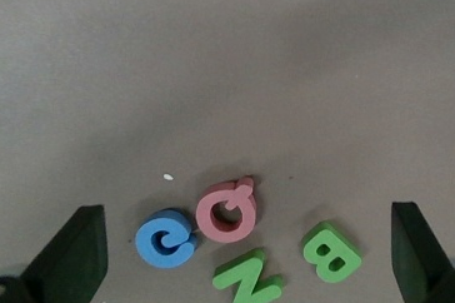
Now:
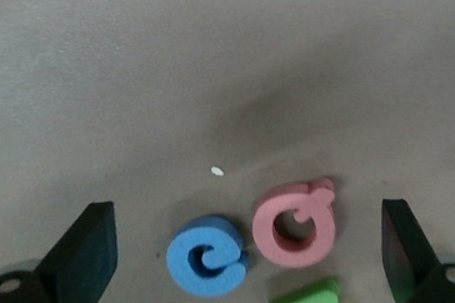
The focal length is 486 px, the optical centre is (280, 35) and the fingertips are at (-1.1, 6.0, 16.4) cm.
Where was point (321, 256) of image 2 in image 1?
[247, 233]
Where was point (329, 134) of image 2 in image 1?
[248, 144]
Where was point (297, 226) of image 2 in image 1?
[228, 213]
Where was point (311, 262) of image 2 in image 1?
[240, 238]
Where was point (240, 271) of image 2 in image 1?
[190, 248]
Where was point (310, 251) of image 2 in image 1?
[239, 230]
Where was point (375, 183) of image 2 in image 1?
[284, 178]
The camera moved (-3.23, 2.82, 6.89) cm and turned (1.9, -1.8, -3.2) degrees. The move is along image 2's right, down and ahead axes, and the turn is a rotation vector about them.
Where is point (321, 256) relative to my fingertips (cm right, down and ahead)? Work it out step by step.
Same point in image 1: (247, 233)
Lens distortion: small
With the camera's turn undone = (247, 233) rotated by (-1.9, 1.8, 3.2) degrees = (250, 250)
Parallax in x = 250 - 321 = -71 px
Pixels from centre = 250 - 280 = -30 px
Depth = (focal length · move right - pixels from centre · move ahead) / parallax = (486 · (-3.23) - (-30) · 6.89) / (-71) = (-1569.78 - (-206.7)) / (-71) = -1363.08 / (-71) = 19.2 cm
Right of the camera = (x - centre x) · depth / focal length = (321 - 280) · 19.2 / 486 = 1.6 cm
Down from the camera = (y - centre y) · depth / focal length = (256 - 35) · 19.2 / 486 = 8.7 cm
From the fingertips = (right, down, depth) - fingertips = (1.6, 8.7, 19.2) - (-1.1, 6.0, 16.4) = (2.7, 2.7, 2.8) cm
Between the fingers? no
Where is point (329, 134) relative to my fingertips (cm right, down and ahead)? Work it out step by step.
Same point in image 1: (248, 144)
Lens distortion: small
With the camera's turn undone = (248, 144) rotated by (-1.9, 1.8, 3.2) degrees = (257, 159)
Parallax in x = 257 - 329 = -72 px
Pixels from centre = 257 - 280 = -23 px
Depth = (focal length · move right - pixels from centre · move ahead) / parallax = (486 · (-3.23) - (-23) · 6.89) / (-72) = (-1569.78 - (-158.47)) / (-72) = -1411.31 / (-72) = 19.6 cm
Right of the camera = (x - centre x) · depth / focal length = (329 - 280) · 19.6 / 486 = 2.0 cm
Down from the camera = (y - centre y) · depth / focal length = (134 - 35) · 19.6 / 486 = 4.0 cm
From the fingertips = (right, down, depth) - fingertips = (2.0, 4.0, 19.6) - (-1.1, 6.0, 16.4) = (3.1, -2.0, 3.2) cm
Between the fingers? no
